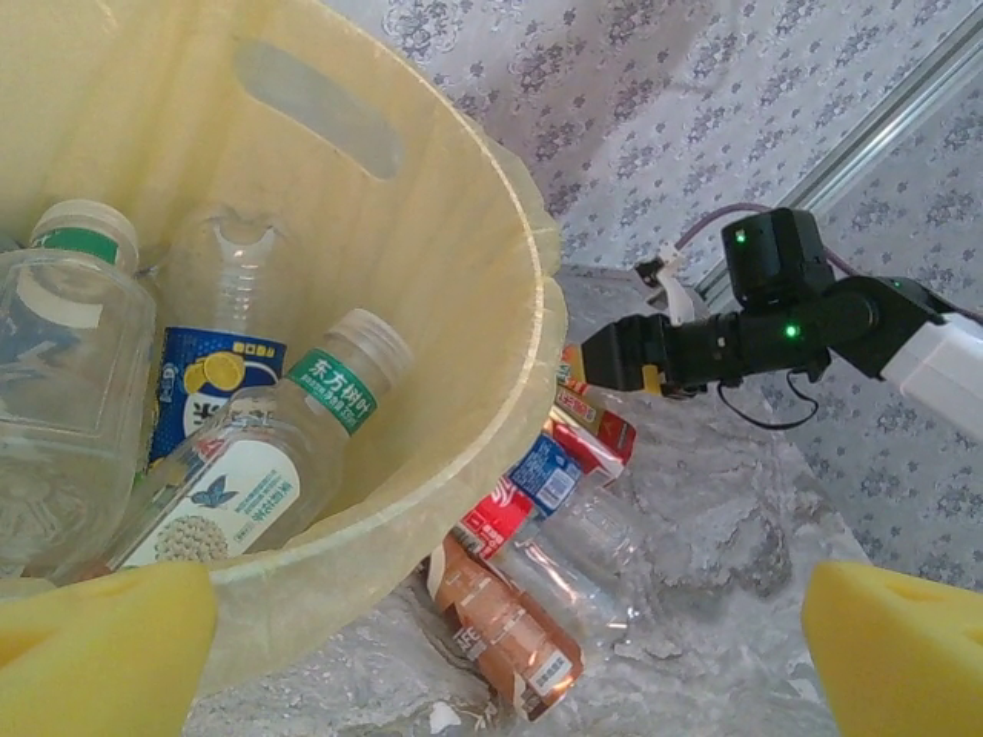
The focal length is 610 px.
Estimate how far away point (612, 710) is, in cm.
45.2
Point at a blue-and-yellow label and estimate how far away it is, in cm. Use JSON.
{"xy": [206, 364], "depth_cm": 27.6}
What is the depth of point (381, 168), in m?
0.28
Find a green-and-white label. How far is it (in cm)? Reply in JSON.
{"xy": [318, 372], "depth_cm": 25.7}
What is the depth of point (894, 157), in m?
0.75
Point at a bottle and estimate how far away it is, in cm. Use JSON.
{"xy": [77, 326], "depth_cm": 21.5}
